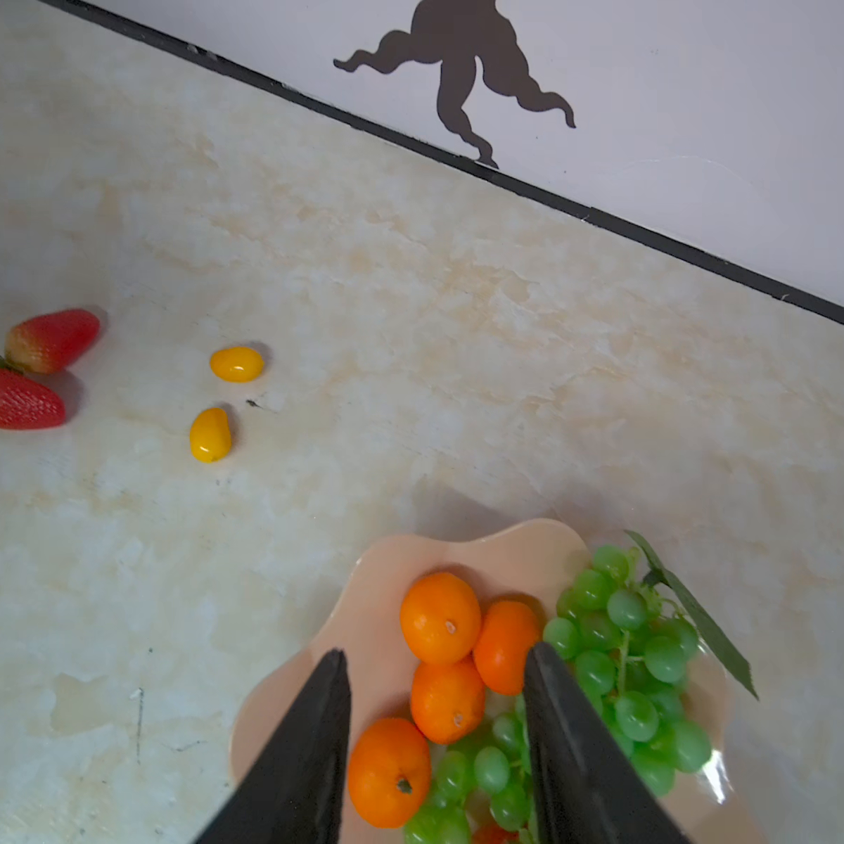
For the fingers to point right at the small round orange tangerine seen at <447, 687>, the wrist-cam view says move down.
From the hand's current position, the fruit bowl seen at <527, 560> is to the right.
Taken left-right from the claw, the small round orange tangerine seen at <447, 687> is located 0.4 cm right.
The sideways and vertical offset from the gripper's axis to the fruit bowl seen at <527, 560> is 4.9 cm right and 10.6 cm down.
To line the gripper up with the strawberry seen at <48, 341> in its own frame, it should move 28.1 cm left and 2.3 cm down.
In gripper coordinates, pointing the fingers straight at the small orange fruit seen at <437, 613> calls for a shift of 0.2 cm left and 11.2 cm down.
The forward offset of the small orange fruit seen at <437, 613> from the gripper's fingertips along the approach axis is 11.4 cm.
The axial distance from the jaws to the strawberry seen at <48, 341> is 25.7 cm.
